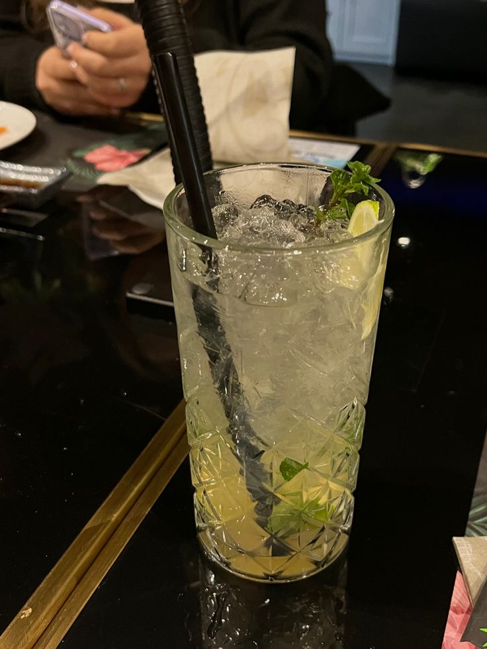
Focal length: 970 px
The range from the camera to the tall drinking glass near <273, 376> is 333 mm.
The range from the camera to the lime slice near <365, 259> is 323 mm.
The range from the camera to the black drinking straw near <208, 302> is 330 mm.
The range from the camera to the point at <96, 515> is 390 mm.
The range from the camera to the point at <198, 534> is 385 mm.
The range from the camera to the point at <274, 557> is 365 mm.
